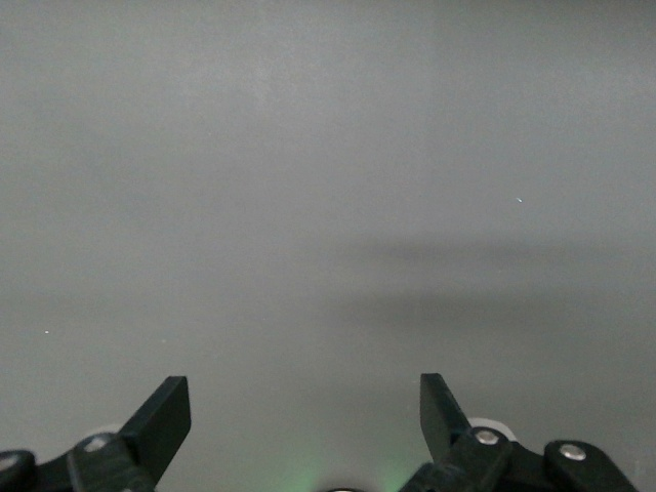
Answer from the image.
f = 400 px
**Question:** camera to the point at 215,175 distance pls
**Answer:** About 0.53m.

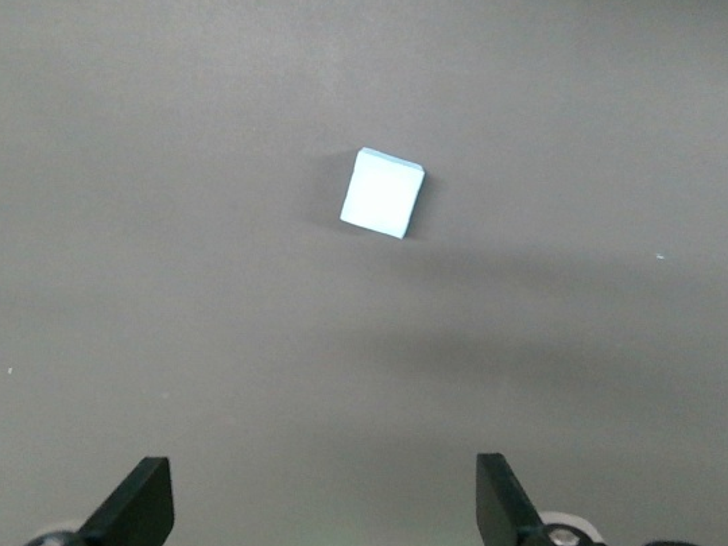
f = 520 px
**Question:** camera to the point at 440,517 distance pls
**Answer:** About 0.62m.

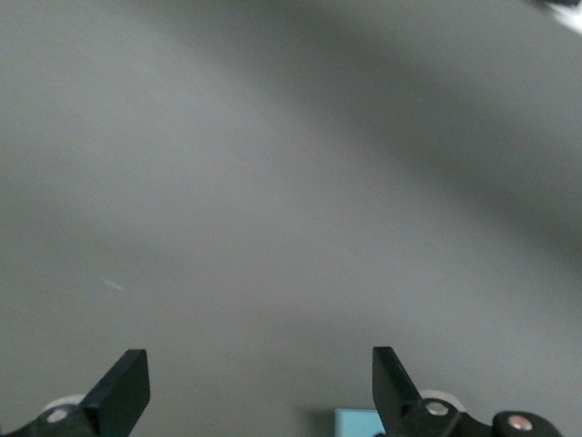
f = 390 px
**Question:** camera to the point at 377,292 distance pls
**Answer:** About 0.39m.

